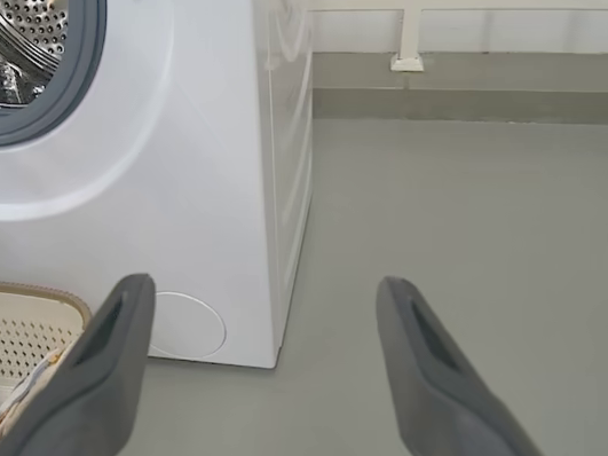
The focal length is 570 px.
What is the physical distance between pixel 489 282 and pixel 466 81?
0.586 m

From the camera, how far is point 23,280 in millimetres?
623

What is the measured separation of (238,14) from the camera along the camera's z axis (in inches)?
16.50

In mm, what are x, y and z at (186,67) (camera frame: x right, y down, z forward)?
(-97, -131, 449)

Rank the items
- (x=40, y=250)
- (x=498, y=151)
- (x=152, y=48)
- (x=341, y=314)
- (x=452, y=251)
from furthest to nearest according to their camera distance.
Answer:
(x=498, y=151)
(x=452, y=251)
(x=341, y=314)
(x=40, y=250)
(x=152, y=48)

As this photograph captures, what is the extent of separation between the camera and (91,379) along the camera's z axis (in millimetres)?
75

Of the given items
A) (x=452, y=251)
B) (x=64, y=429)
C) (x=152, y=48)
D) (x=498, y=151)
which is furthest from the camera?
(x=498, y=151)

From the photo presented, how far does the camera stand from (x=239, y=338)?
0.634 meters

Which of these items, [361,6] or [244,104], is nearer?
[244,104]

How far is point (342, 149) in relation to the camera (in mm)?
1150

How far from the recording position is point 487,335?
0.736 meters

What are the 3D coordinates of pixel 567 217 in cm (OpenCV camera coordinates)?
(41.2, -1.9, 94.4)

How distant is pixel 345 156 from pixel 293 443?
2.120 ft

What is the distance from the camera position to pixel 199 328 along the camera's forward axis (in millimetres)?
630

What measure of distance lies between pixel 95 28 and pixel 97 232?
0.686 feet

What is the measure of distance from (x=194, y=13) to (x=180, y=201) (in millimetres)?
180

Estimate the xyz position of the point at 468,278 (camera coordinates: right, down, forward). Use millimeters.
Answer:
(226, 70, 826)

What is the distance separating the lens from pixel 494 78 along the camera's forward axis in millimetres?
1262

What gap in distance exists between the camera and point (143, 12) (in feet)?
1.448

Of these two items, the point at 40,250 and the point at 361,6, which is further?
the point at 361,6

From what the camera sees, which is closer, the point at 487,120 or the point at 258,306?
the point at 258,306

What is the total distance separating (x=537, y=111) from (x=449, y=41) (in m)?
0.285

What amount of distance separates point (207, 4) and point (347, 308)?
47.2cm
